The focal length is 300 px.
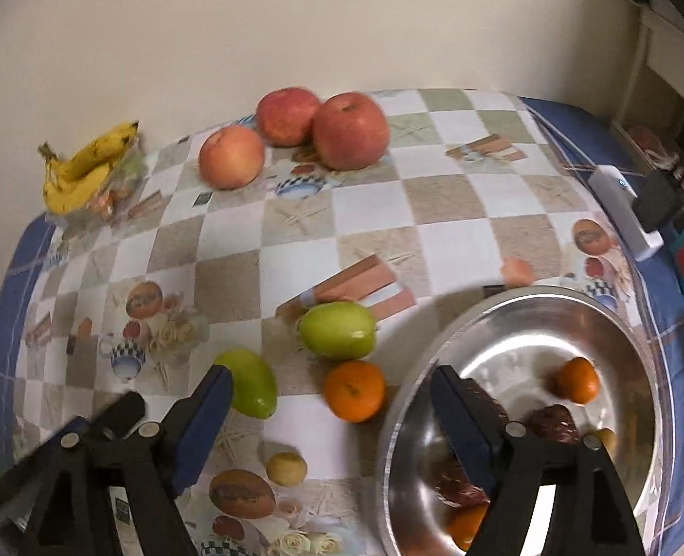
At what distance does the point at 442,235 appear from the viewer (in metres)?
0.237

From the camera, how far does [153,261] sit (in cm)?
27.4

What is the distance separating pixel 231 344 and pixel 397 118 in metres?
0.320

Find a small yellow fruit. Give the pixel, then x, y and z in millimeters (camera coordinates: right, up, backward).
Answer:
(286,468), at (-35, -121, -160)

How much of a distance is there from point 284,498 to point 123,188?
0.422 m

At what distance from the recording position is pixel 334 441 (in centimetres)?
18.3

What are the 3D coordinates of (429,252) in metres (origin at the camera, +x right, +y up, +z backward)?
(0.070, 0.021, -0.233)

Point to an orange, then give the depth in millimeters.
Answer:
[354, 397], 167 millimeters

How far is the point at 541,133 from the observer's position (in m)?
0.303

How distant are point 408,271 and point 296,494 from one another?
0.613 feet

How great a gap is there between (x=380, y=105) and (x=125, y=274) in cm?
37.8

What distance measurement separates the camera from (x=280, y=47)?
30.0 cm

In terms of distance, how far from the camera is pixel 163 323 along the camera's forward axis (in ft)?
0.789

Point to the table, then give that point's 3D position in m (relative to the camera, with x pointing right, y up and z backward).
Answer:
(292,248), at (-0.042, 0.026, -0.252)

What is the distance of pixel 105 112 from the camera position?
0.308 meters

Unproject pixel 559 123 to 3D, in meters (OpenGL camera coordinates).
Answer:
(0.333, 0.237, -0.319)

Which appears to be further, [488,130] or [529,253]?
[488,130]

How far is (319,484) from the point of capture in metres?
0.168

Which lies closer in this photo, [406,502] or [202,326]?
[406,502]

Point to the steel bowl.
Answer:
[623, 326]
